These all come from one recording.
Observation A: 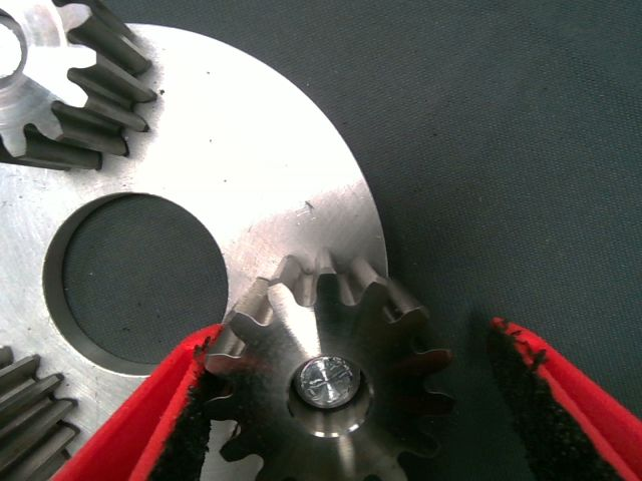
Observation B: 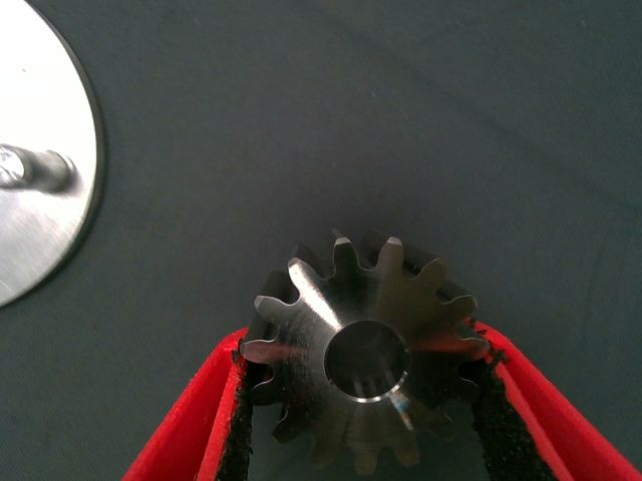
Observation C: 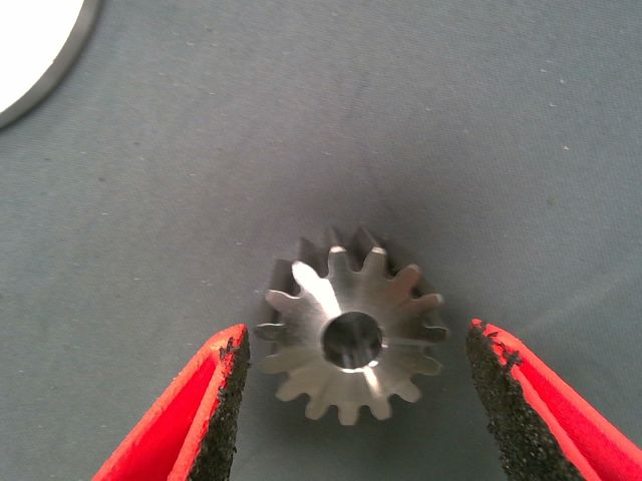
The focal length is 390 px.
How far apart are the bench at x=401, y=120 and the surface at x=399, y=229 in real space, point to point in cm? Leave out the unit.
3.3
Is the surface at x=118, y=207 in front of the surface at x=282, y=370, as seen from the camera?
no
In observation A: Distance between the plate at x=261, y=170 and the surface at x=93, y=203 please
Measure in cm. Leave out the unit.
4.6
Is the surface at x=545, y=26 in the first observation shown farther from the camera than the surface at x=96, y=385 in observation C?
no
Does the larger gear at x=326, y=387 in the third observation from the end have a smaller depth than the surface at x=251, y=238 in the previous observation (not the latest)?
yes
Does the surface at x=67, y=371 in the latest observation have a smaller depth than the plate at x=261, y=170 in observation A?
no
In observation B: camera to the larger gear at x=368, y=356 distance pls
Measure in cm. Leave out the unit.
7.6
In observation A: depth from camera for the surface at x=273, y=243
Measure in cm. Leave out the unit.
10.1
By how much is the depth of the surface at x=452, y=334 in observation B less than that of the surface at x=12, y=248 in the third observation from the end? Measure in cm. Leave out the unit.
2.4
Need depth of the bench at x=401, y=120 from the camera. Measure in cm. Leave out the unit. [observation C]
11.7
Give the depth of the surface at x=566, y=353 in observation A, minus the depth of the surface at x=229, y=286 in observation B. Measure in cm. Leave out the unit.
-4.5
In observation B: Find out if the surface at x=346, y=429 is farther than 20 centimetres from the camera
no
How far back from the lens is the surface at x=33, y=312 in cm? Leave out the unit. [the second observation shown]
14.9
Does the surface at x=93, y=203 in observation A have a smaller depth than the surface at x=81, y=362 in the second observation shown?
yes
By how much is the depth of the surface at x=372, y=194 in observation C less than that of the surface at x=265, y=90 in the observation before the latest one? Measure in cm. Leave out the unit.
2.7
